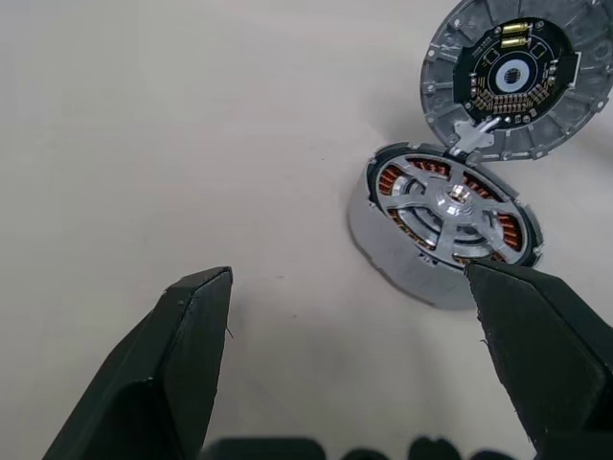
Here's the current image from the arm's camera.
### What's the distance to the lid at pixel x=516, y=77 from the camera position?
Looks like 18.9 centimeters.

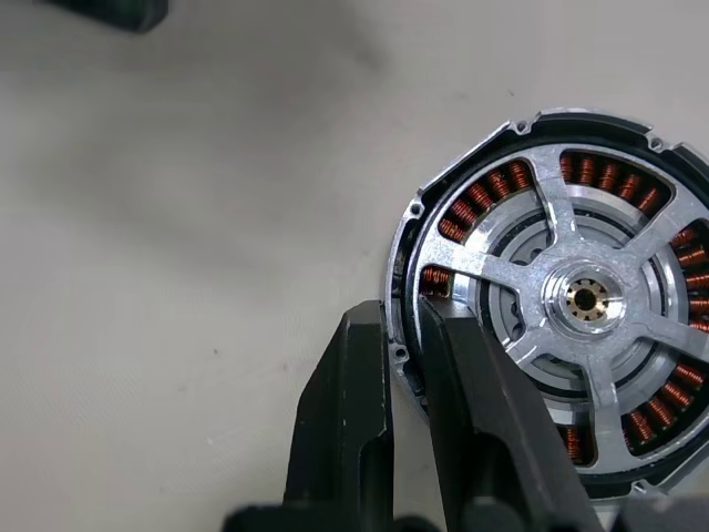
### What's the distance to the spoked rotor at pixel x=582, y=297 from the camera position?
Looks like 10.8 centimeters.

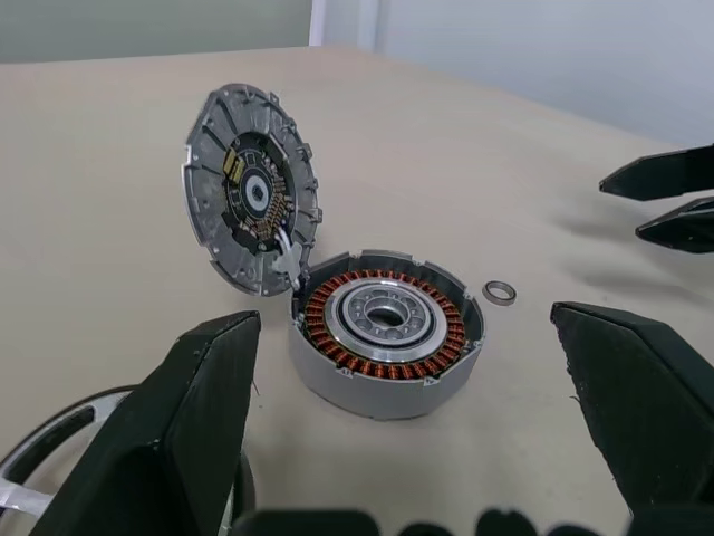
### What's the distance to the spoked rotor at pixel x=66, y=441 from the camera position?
Looks like 14.4 centimeters.

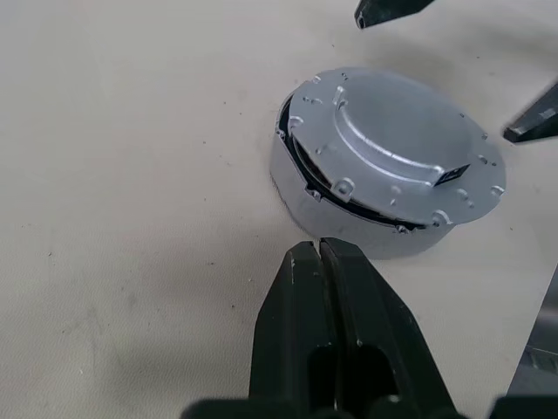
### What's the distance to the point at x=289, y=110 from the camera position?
Looks like 13.4 centimeters.

